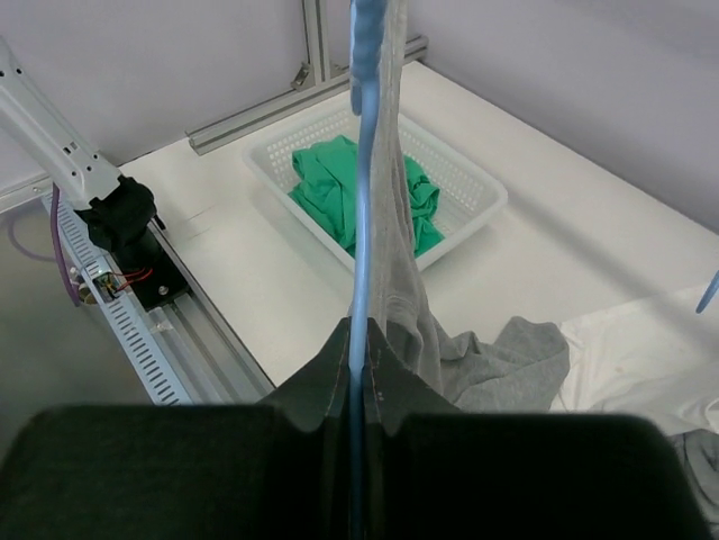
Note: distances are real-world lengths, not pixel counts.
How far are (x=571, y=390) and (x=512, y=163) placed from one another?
443 mm

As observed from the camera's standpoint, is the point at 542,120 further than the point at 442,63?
No

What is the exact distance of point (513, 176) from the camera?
798mm

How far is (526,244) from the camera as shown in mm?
703

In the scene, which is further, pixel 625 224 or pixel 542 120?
pixel 542 120

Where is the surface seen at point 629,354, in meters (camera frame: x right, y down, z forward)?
(0.364, 0.107, 0.588)

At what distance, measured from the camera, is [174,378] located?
56.7 centimetres

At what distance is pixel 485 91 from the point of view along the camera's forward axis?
0.971 m

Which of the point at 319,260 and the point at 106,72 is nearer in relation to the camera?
the point at 319,260

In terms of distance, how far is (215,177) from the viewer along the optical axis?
0.794m

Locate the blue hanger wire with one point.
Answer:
[365,169]

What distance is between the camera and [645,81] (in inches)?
28.12

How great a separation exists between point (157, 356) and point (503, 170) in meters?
0.655

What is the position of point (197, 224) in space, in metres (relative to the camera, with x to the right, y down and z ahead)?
(-0.272, -0.085, 0.727)

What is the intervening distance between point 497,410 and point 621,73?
24.50 inches

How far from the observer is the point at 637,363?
581mm

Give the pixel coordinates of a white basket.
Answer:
(472,219)

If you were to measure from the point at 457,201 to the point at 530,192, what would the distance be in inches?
6.54

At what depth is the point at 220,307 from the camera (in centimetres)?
63.2

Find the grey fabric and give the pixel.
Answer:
(399, 260)
